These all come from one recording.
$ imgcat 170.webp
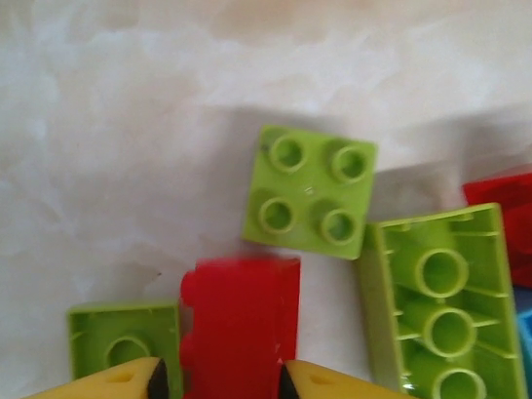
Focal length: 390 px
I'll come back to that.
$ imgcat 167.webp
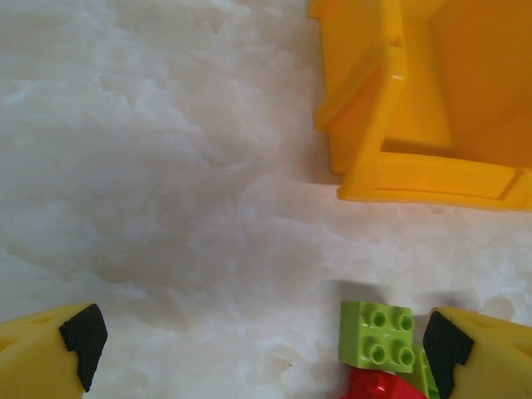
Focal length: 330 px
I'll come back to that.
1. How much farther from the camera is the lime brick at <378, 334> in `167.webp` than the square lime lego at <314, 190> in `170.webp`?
2.5 inches.
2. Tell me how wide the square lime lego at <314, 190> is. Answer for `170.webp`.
Approximately 1.2 inches.
